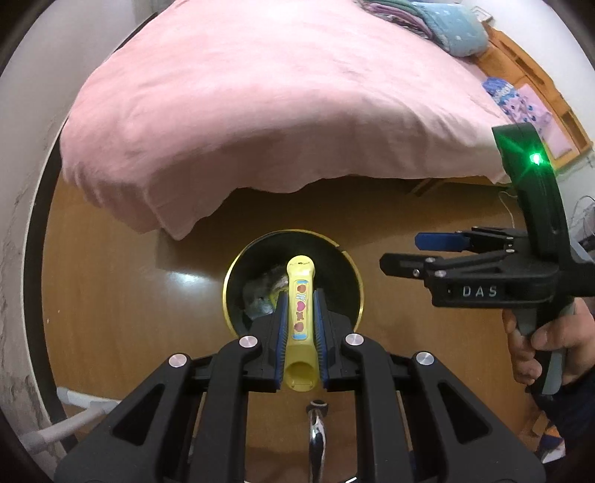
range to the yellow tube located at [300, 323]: 11 cm
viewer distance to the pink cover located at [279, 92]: 27 cm
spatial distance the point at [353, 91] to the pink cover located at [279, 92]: 12 cm
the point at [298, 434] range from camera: 49 cm
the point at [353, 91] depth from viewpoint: 30 cm
